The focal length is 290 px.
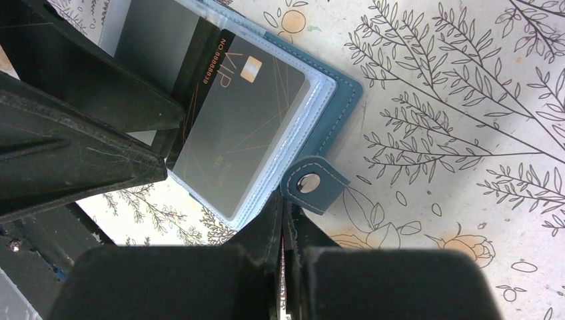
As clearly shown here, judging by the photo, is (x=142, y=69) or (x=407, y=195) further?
(x=142, y=69)

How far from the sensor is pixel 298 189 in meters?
0.138

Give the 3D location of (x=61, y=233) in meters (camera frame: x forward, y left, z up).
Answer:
(0.240, 0.188, -0.059)

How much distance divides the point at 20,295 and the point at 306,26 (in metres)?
0.352

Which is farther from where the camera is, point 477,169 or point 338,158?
point 338,158

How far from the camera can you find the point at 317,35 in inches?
5.46

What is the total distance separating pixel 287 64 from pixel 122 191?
15.3 cm

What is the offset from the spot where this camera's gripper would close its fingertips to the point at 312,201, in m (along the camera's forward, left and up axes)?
(-0.009, -0.014, 0.000)

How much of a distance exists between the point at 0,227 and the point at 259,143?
291 millimetres

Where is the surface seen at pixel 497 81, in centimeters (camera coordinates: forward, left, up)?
(11.4, -8.5, 3.3)

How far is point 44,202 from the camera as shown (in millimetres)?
109

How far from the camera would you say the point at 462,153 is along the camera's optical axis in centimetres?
12.2

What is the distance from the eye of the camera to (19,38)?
5.30 inches

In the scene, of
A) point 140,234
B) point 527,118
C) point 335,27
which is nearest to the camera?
point 527,118

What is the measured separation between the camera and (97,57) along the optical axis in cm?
14.2

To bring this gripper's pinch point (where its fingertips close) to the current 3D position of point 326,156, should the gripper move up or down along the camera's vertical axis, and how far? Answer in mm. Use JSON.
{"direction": "up", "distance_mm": 22}

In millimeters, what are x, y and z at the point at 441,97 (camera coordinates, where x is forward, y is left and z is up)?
(122, -67, 28)

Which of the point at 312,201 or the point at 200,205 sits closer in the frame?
the point at 312,201

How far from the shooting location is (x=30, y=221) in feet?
0.836

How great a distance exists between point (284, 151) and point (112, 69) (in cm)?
9.7

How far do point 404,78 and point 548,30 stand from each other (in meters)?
0.051

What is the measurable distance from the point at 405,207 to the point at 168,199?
0.144 m

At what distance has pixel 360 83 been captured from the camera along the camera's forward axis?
5.26 inches

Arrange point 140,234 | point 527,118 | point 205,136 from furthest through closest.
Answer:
point 140,234 → point 205,136 → point 527,118

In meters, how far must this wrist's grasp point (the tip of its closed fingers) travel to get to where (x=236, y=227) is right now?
0.034

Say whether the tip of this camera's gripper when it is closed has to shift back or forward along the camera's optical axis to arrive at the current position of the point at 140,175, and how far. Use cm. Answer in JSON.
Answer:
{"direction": "back", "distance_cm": 3.3}

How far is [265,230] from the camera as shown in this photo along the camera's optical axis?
92 millimetres
